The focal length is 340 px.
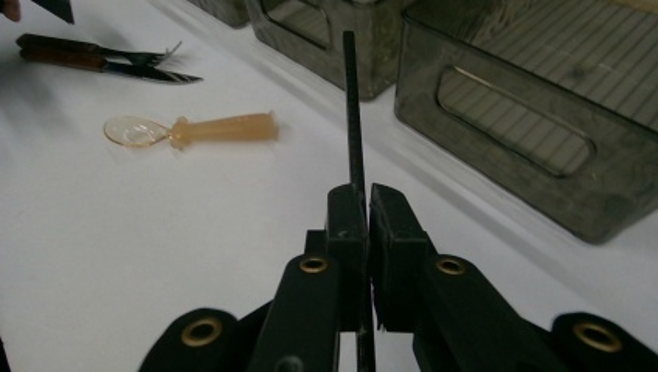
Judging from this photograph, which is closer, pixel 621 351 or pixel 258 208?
pixel 621 351

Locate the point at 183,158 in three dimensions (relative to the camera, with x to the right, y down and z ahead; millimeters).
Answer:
(-107, -20, 248)

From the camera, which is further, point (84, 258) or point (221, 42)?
point (221, 42)

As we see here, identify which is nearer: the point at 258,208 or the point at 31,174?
the point at 258,208

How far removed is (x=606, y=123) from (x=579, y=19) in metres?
0.220

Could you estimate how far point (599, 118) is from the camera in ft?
0.451

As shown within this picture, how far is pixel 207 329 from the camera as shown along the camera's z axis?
0.057 metres

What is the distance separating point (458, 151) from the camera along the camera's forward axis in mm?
215

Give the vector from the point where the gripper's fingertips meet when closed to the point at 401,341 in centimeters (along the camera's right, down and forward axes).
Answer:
(2.6, 7.0, 5.2)

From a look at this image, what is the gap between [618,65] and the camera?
25.4 centimetres

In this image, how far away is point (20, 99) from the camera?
31.0 cm

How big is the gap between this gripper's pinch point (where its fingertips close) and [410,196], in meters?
0.106

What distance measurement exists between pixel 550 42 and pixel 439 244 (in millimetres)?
212

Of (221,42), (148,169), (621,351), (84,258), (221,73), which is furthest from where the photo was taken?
(221,42)

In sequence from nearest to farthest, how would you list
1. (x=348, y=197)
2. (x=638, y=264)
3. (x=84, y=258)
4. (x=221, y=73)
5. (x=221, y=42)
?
(x=348, y=197)
(x=638, y=264)
(x=84, y=258)
(x=221, y=73)
(x=221, y=42)

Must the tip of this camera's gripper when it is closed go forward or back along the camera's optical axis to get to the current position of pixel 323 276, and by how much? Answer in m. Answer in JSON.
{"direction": "back", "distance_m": 0.047}

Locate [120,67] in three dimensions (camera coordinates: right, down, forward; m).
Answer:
(-0.196, -0.111, 0.314)

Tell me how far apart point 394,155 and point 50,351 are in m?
0.227

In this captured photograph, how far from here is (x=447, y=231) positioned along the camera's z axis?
0.636 ft

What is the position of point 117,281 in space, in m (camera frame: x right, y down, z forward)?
(-0.125, 0.056, 0.198)

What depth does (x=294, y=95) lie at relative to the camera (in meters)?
0.273

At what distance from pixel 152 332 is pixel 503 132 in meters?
0.247

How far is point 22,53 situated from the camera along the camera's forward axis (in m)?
0.339

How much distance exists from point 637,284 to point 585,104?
0.325 ft

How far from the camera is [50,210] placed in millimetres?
234

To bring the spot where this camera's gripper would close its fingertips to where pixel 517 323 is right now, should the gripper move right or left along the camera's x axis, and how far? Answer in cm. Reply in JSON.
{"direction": "right", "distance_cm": 2.1}

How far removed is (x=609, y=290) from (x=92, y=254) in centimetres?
29.1
